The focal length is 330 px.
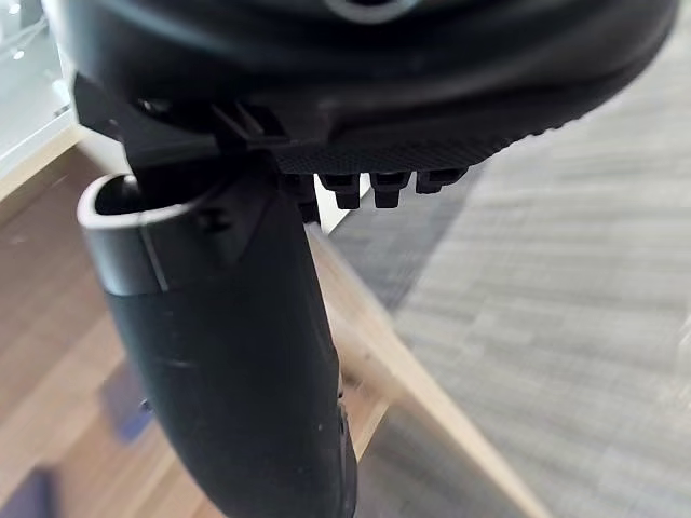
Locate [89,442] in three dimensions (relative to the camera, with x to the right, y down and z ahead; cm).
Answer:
(-34.3, 23.5, 41.9)

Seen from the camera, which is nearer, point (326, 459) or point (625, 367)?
point (326, 459)

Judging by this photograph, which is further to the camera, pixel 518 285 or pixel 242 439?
pixel 518 285

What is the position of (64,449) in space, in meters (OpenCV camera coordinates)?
(-0.360, 0.233, 0.400)

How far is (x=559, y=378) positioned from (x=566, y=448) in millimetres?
150

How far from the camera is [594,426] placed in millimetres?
637

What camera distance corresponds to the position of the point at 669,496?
0.51m

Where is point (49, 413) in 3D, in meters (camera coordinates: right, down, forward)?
(-0.366, 0.182, 0.386)

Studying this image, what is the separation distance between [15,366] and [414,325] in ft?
2.89

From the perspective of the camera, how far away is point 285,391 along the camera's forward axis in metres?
0.06

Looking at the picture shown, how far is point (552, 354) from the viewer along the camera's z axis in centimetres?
77.3

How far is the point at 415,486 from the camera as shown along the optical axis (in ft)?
2.30

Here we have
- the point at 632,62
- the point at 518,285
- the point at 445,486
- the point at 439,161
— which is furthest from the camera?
the point at 518,285

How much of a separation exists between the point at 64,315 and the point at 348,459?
45.2 cm

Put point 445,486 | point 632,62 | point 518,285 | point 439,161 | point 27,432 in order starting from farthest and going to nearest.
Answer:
1. point 518,285
2. point 445,486
3. point 27,432
4. point 439,161
5. point 632,62

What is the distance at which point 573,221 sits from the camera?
3.360ft

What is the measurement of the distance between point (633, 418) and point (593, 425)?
71 millimetres

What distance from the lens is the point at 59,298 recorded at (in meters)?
0.38

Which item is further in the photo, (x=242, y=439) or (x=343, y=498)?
(x=343, y=498)

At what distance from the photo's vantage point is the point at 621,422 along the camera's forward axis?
24.46 inches

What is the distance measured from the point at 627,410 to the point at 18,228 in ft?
3.27

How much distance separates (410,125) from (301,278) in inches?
1.32

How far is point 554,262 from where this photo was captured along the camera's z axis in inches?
37.38
